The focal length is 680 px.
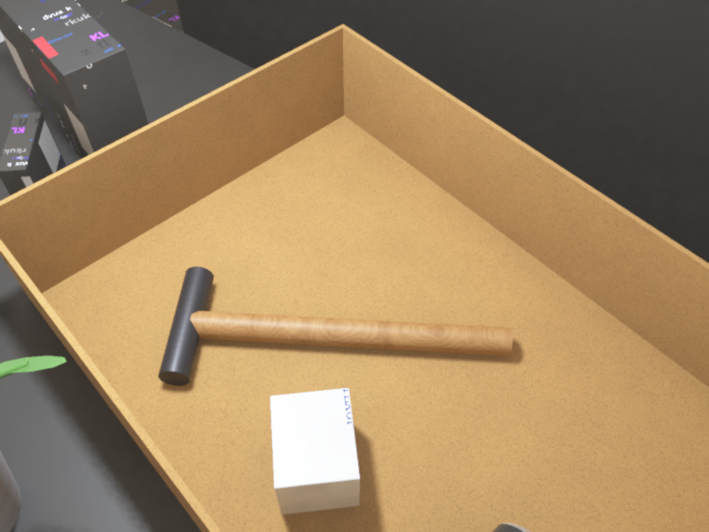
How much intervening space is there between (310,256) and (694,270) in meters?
0.341

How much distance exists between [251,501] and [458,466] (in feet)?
0.545

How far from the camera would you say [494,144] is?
0.632 m

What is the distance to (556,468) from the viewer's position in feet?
1.797

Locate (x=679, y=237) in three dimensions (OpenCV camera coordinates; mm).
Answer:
(384, -34, 809)

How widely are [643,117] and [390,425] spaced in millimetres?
439

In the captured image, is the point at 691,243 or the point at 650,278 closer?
the point at 650,278

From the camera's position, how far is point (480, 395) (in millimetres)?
587

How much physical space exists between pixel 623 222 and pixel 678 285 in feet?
0.219

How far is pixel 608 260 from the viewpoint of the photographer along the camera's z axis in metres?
0.601

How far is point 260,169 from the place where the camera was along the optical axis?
75.2 centimetres

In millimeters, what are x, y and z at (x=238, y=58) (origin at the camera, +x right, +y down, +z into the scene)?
(-191, -343, 1128)

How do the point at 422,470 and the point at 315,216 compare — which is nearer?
the point at 422,470

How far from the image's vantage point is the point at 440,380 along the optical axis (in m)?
0.595

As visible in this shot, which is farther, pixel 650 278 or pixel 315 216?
pixel 315 216

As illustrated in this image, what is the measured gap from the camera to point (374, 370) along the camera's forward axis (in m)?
0.602

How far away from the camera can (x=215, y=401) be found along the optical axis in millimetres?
584
